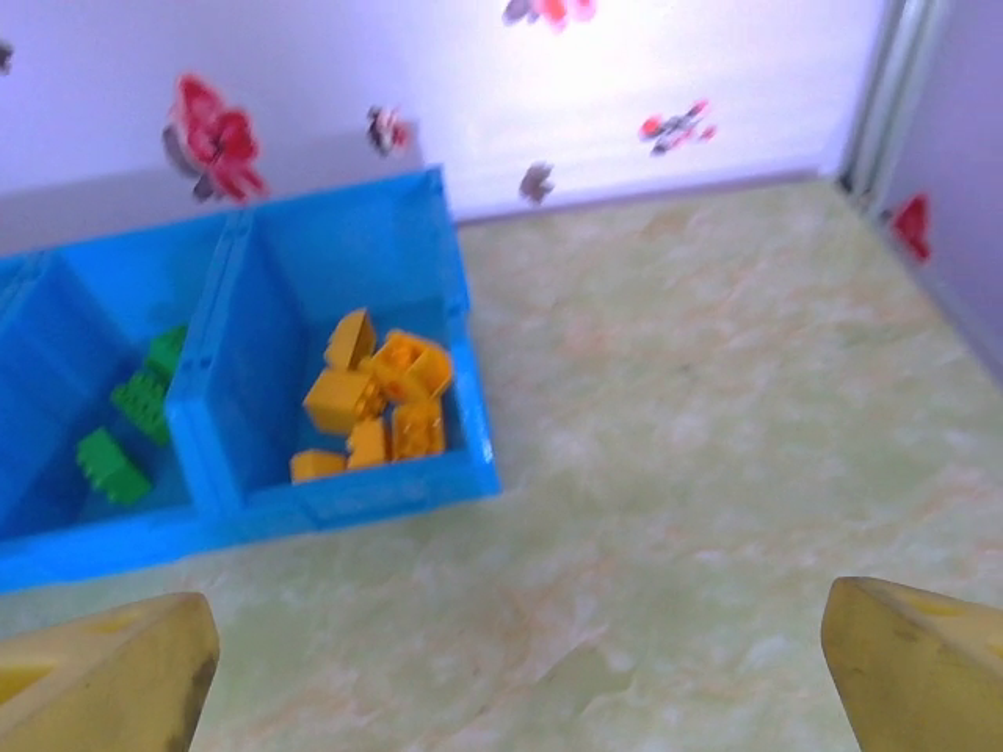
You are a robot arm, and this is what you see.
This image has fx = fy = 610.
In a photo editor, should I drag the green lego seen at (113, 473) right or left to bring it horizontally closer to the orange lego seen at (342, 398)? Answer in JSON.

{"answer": "right"}

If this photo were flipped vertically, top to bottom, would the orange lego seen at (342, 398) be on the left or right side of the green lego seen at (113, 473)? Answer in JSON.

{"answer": "right"}

